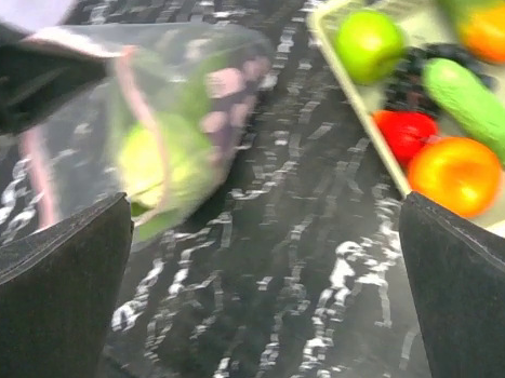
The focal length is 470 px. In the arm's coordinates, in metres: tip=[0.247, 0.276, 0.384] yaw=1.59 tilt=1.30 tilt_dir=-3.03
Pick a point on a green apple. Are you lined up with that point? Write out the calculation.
Green apple: at (369, 44)
Where the gripper would land if lowered vertically: (376, 299)
Offset right in the picture ≈ 0.024 m
Offset up in the picture ≈ 0.249 m
Picture right, in the arm's axes = (cos(yaw), sin(yaw)) = (cos(1.59), sin(1.59)) = (-0.019, 1.000)
Picture up, in the arm's axes = (-sin(yaw), cos(yaw)) = (-1.000, -0.019)
Move = offset right × picture right + offset up × picture up = 0.024 × (-0.019, 1.000) + 0.249 × (-1.000, -0.019) = (-0.249, 0.019) m
Target = tip + move = (0.247, 0.276) + (-0.249, 0.019) = (-0.002, 0.295) m
Distance to move = √((-0.249)² + 0.019²) = 0.250 m
Lined up (within 0.02 m)? 0.250 ≥ 0.02, so no
